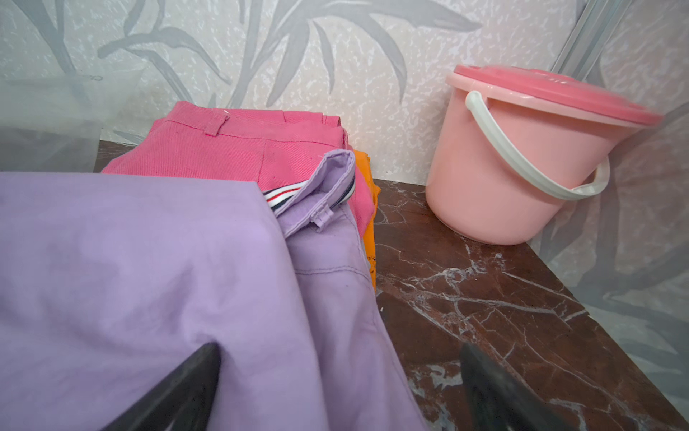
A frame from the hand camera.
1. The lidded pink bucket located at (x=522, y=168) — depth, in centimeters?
25.3 centimeters.
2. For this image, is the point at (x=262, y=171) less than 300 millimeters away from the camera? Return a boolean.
True
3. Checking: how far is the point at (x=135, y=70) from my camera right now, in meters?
0.411 meters.
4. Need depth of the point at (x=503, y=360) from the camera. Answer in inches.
8.5 inches.
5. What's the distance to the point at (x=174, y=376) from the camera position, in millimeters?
75 millimeters.
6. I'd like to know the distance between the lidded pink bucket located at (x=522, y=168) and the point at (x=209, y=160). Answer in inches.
12.3 inches.
